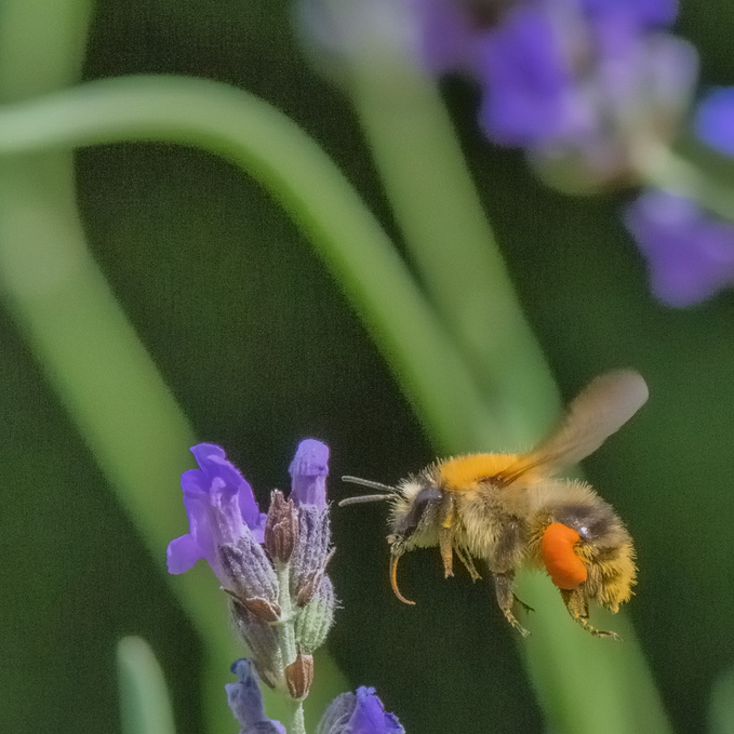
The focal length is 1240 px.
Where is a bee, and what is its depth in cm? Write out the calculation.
Position in the image: (525, 511)
Endpoints: (389, 544), (595, 492)
Apparent size = √((595 - 389)² + (544 - 492)²) = 212 px
Physical size ≈ 1.3 cm
Distance from the camera = focal length · physical size / apparent size = 1240 · 1.3 / 212 = 7.6 cm
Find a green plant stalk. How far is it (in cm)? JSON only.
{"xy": [452, 238], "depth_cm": 8.6}
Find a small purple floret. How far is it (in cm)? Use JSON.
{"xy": [213, 512], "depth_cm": 7.5}
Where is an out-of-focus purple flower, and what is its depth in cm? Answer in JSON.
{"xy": [542, 21], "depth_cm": 8.4}
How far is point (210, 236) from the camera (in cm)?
8.7
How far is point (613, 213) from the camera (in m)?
0.086
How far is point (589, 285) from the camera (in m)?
0.086
